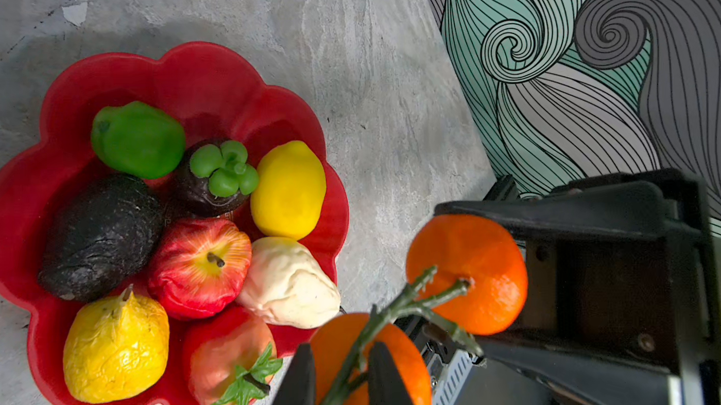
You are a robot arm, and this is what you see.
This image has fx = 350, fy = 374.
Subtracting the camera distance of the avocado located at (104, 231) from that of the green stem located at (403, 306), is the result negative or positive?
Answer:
negative
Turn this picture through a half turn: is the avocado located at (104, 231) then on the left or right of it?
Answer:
right
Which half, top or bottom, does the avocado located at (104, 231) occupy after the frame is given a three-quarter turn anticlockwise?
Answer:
top
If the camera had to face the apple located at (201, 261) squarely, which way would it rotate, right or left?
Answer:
left
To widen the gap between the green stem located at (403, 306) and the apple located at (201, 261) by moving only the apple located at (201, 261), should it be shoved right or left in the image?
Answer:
left
